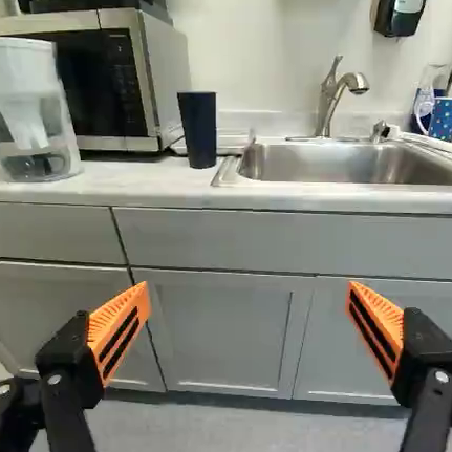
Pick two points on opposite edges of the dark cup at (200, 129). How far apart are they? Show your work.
Actual size ≈ 7.7 cm
Opposite edges: (183, 130), (216, 129)
Apparent size = sqrt((216 - 183)^2 + (130 - 129)^2) = 33 px
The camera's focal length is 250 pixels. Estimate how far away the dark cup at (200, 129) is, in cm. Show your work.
Distance from the camera = focal length * actual size / apparent size = 250 * 7.7 / 33 = 58.3 cm
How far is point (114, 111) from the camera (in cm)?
61.9
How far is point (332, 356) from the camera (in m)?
0.685
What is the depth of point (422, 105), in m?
0.842
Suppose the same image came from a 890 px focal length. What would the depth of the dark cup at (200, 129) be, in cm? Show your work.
Distance from the camera = focal length * actual size / apparent size = 890 * 7.7 / 33 = 207.7 cm
